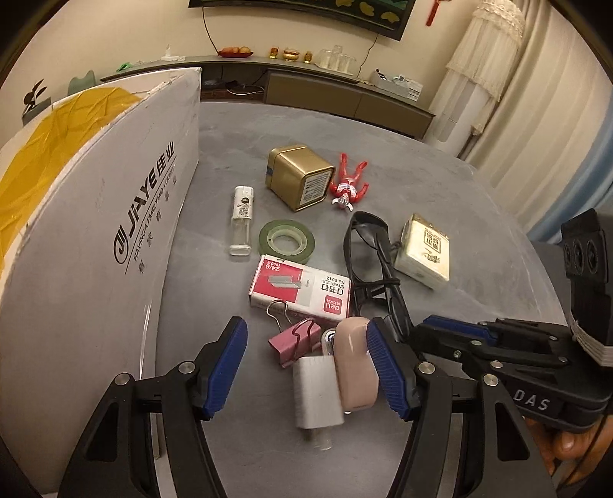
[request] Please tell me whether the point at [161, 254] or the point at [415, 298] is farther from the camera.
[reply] point at [415, 298]
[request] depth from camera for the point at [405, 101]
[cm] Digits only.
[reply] 124.3
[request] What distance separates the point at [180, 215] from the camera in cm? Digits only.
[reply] 20.0
